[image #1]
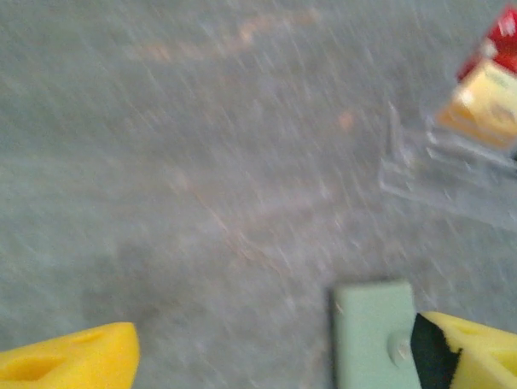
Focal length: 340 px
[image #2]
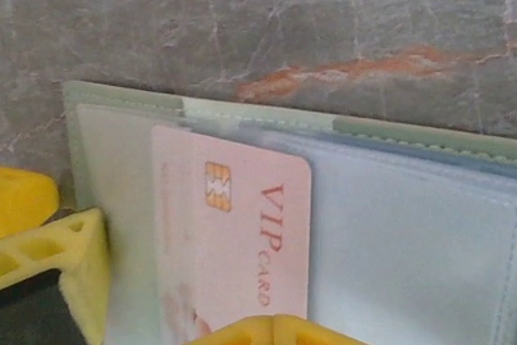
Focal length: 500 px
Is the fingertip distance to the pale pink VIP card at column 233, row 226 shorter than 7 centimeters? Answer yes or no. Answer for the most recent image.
Yes.
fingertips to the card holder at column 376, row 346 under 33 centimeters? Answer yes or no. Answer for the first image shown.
Yes.
